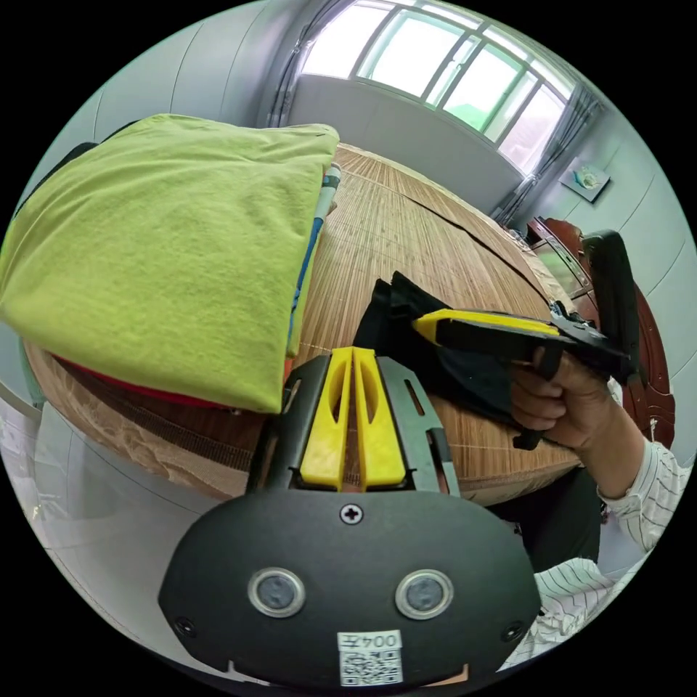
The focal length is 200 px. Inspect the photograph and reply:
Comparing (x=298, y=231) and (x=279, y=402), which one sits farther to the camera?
(x=298, y=231)

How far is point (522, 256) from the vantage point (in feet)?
4.055

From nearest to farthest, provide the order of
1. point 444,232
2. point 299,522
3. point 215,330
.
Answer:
point 299,522 < point 215,330 < point 444,232

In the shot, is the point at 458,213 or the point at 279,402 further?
the point at 458,213

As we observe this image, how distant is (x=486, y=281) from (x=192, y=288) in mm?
704

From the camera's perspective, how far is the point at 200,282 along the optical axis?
0.218ft

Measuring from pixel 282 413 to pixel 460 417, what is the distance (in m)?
0.253

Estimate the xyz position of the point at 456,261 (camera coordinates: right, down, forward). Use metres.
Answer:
(0.302, -0.270, 0.515)

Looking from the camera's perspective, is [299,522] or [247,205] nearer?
[299,522]

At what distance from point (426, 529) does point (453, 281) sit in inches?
19.87

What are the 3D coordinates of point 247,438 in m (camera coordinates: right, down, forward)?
(-0.093, 0.074, 0.158)

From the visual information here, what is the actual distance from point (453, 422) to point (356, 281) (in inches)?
9.69

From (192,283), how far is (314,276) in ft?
0.757

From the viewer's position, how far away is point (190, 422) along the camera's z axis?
0.146 metres

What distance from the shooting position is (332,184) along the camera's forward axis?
205mm

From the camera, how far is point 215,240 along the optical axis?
0.078m

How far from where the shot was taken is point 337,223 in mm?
381

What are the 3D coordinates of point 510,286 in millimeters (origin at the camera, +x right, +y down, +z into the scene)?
(629, -268, 642)

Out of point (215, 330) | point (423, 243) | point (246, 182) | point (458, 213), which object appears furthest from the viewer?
point (458, 213)

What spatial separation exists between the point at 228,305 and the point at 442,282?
1.459 feet

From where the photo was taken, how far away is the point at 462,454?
22.4 cm

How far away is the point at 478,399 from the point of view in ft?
0.866

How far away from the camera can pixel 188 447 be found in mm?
135
